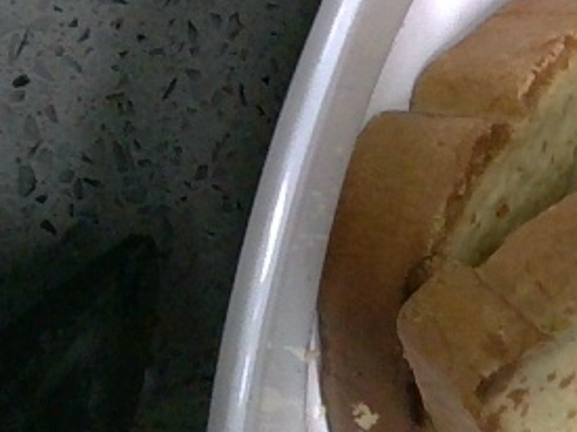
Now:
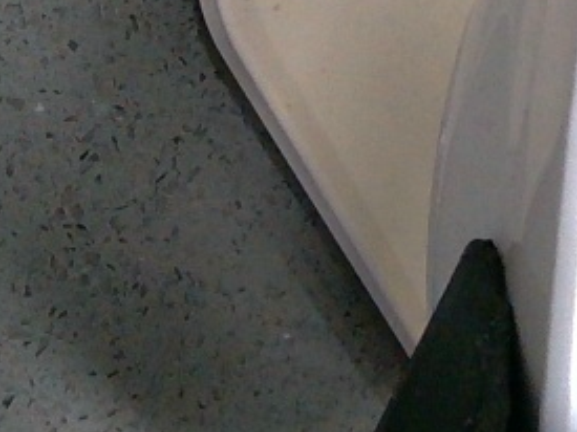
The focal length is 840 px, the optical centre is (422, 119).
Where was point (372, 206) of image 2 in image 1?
out of view
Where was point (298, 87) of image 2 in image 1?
out of view
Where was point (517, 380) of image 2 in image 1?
on the gripper
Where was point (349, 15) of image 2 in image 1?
out of view
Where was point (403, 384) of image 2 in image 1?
on the gripper
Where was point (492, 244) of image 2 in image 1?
on the gripper
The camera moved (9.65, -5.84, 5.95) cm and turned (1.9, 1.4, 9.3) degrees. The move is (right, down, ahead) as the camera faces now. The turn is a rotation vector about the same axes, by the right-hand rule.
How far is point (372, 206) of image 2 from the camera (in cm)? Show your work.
Match in image 1: out of view, so can't triangulate
Depth by eye ≈ 22.9 cm
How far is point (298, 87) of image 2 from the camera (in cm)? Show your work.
Match in image 1: out of view, so can't triangulate
Depth by eye ≈ 20.2 cm
